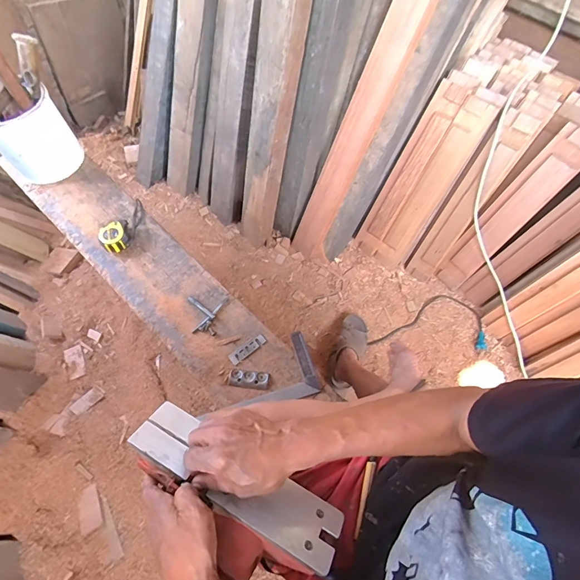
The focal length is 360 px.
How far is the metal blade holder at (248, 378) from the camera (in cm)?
73.0
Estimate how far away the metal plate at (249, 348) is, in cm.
75.9
